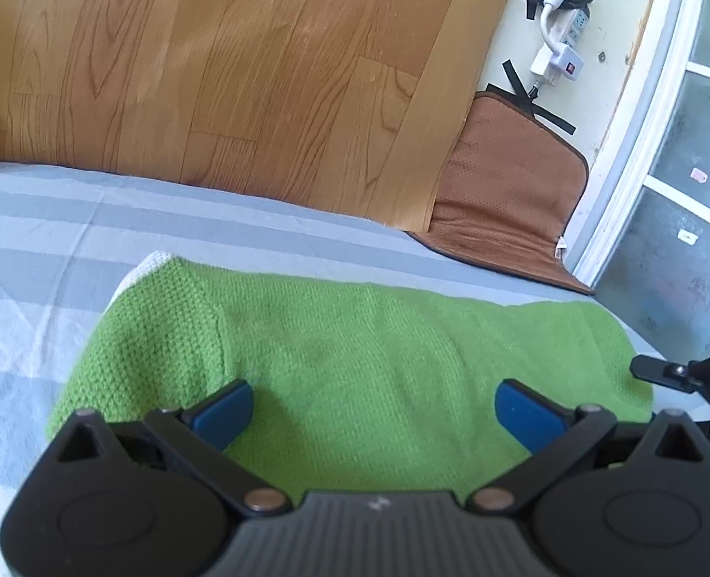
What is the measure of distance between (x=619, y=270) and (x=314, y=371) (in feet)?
2.27

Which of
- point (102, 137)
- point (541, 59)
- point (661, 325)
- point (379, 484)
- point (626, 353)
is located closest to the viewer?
point (379, 484)

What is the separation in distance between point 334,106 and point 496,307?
0.33 meters

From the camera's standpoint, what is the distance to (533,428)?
112 millimetres

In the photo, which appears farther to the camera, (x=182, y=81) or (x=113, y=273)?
(x=182, y=81)

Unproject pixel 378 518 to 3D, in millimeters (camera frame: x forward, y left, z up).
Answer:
(52, -3, -35)

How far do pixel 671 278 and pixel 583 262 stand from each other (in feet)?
0.65

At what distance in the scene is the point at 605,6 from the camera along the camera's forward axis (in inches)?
18.36

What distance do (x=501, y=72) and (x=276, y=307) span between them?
52.6 centimetres

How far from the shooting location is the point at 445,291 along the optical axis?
38.8 cm

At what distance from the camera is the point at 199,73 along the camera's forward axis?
1.206 feet

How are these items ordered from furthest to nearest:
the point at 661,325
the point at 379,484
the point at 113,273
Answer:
the point at 661,325 → the point at 113,273 → the point at 379,484

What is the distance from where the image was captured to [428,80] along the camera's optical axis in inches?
17.95

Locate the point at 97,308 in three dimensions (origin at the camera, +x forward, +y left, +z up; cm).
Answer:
(19.5, 15.5, -1.1)

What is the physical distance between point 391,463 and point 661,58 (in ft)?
2.92

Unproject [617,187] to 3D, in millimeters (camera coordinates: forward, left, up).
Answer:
(621, -516, 205)

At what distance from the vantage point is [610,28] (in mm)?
494

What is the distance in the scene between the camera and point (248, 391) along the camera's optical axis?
138 mm

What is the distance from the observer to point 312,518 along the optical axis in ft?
0.17

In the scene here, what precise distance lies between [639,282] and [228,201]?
27.21 inches

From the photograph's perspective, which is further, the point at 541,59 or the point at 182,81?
the point at 541,59

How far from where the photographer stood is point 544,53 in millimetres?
468

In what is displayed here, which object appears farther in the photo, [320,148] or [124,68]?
[320,148]
